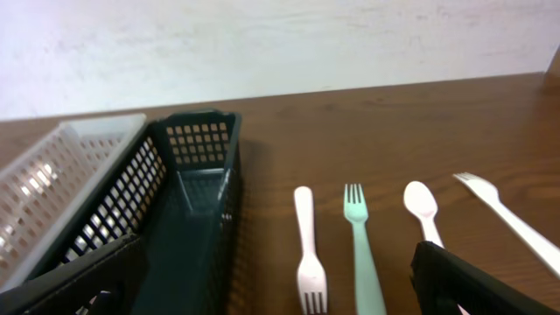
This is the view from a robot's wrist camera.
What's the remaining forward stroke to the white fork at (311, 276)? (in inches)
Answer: The white fork at (311, 276) is 4.6 inches ahead.
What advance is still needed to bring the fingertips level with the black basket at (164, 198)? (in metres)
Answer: 0.241 metres.
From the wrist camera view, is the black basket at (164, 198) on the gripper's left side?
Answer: Yes.
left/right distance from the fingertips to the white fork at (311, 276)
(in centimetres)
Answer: It's 3.0 centimetres right.
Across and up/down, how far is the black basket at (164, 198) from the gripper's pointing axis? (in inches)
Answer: You'd move 5.9 inches left and 5.2 inches down.
